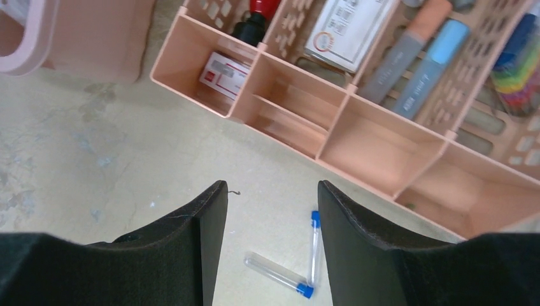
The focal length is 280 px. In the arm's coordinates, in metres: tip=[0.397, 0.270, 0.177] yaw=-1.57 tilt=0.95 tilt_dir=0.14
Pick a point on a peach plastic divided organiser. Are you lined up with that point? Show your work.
Peach plastic divided organiser: at (471, 190)
Where the gripper would land if lowered straight down: (300, 176)
Gap right in the image ≈ 0.173 m
Gap up in the image ≈ -0.014 m
Image right, in the arm's axes = (cos(yaw), sin(yaw)) = (cos(-1.57), sin(-1.57)) = (0.001, -1.000)
Image up, in the arm's axes = (-sin(yaw), cos(yaw)) = (1.000, 0.001)
Move = gap right × image right + gap up × image up = 0.173 × (0.001, -1.000) + (-0.014) × (1.000, 0.001) = (-0.014, -0.173) m
New position = tip + move = (0.397, 0.270) + (-0.014, -0.173) = (0.383, 0.097) m
Distance to move = √((-0.014)² + (-0.173)²) = 0.174 m
Lined up (within 0.02 m)? 0.174 ≥ 0.02, so no
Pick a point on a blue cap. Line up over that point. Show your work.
Blue cap: at (453, 35)
Where the gripper would land if lowered straight down: (300, 176)
Gap right in the image ≈ 0.148 m
Gap up in the image ≈ 0.135 m
Image right, in the arm's axes = (cos(yaw), sin(yaw)) = (cos(-1.57), sin(-1.57)) = (0.001, -1.000)
Image up, in the arm's axes = (-sin(yaw), cos(yaw)) = (1.000, 0.001)
Move = gap right × image right + gap up × image up = 0.148 × (0.001, -1.000) + 0.135 × (1.000, 0.001) = (0.135, -0.148) m
New position = tip + move = (0.397, 0.270) + (0.135, -0.148) = (0.532, 0.122) m
Distance to move = √(0.135² + (-0.148)²) = 0.200 m
Lined up already (within 0.02 m)? 0.200 ≥ 0.02, so no
